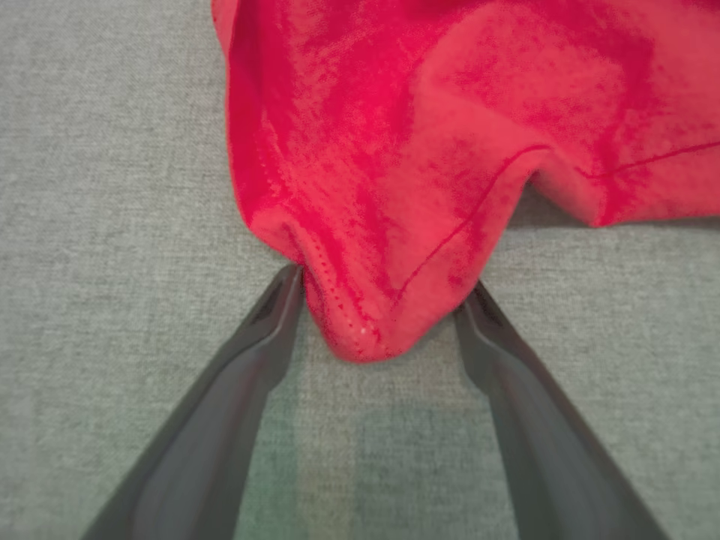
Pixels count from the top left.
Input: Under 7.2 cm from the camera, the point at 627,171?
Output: No.
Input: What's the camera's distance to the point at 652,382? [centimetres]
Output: 9.5 cm.
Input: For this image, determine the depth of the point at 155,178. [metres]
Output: 0.112 m.
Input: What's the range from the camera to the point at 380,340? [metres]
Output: 0.094 m.
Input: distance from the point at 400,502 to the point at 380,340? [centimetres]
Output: 3.9 cm.
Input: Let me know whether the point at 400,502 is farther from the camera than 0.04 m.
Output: Yes.
